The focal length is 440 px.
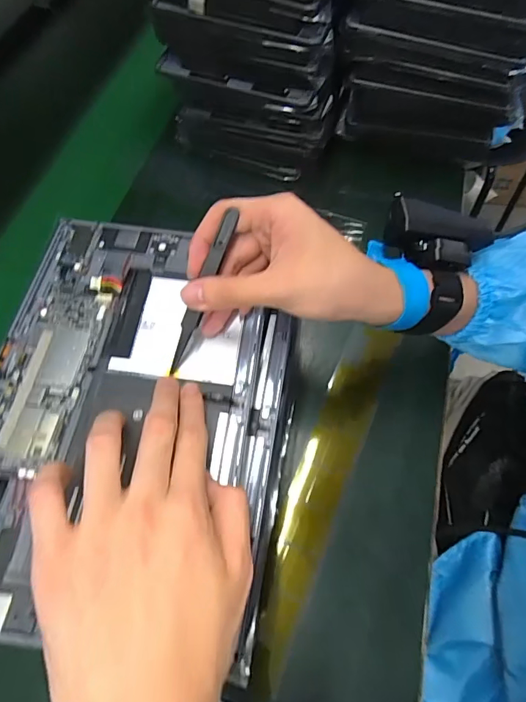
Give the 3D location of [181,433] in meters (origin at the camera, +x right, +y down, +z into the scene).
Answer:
(-0.044, 0.042, 0.252)

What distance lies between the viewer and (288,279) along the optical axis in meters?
0.26

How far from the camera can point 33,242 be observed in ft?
1.85

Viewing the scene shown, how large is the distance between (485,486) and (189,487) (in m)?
0.36

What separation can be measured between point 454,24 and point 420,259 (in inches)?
8.83

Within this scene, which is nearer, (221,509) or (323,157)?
(221,509)

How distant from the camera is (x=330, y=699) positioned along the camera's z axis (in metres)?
0.36

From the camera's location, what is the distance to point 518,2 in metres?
0.32

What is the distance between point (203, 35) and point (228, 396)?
338 mm

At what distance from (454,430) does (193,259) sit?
0.41 metres

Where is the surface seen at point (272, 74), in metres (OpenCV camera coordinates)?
(0.009, -0.270, 0.399)

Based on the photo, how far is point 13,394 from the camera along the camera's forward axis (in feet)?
0.96

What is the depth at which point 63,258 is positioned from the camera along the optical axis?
33.2 cm

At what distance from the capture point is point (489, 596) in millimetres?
430

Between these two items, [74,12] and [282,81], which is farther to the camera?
[74,12]

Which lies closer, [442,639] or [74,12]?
[442,639]

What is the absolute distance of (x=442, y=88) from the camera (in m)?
0.40

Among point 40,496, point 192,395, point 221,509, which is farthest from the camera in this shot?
point 192,395

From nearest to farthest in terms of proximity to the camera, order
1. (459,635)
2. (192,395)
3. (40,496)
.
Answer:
(40,496)
(192,395)
(459,635)

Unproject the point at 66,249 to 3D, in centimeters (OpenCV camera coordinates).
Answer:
(-15.0, -8.0, 33.6)

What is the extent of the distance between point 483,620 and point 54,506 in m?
0.40

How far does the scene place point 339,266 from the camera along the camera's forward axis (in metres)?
0.26

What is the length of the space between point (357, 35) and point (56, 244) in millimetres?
323
